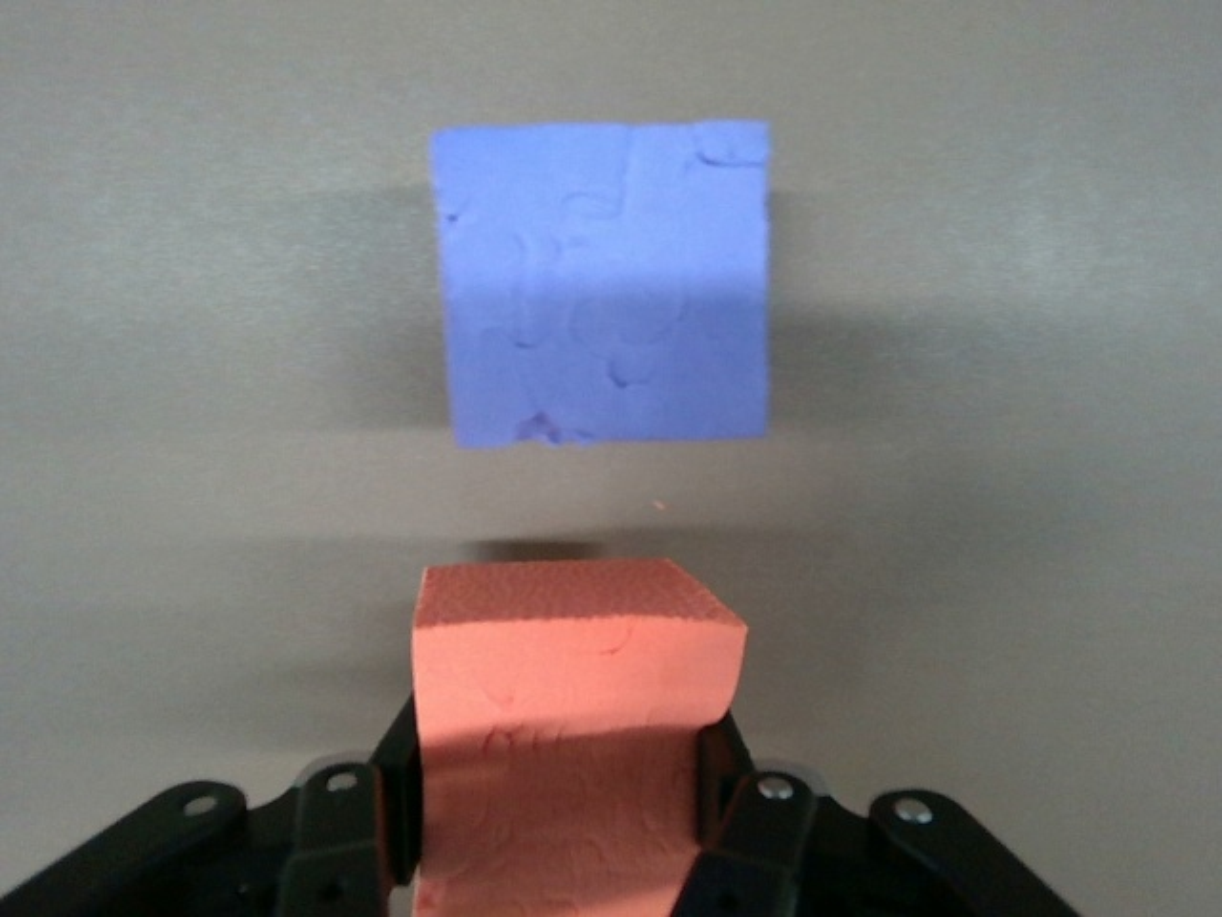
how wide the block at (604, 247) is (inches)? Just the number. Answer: 2.4
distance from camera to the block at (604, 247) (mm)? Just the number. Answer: 137
